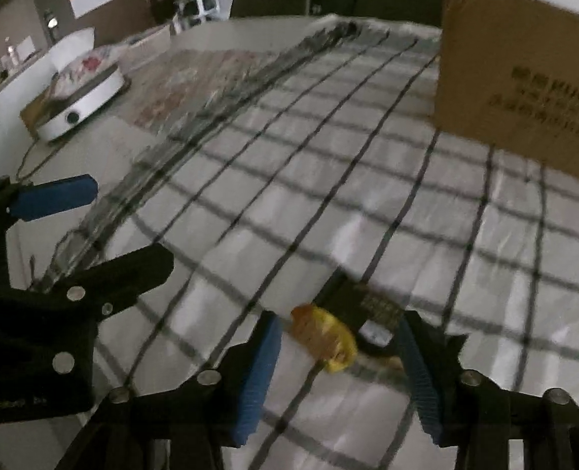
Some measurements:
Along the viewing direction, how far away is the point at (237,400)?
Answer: 71 mm
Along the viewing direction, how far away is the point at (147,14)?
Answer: 1808 mm
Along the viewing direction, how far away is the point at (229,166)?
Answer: 304 mm
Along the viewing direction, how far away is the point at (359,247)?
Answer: 214 mm
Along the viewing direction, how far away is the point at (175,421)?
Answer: 62 mm
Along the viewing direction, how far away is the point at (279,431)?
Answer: 149 mm
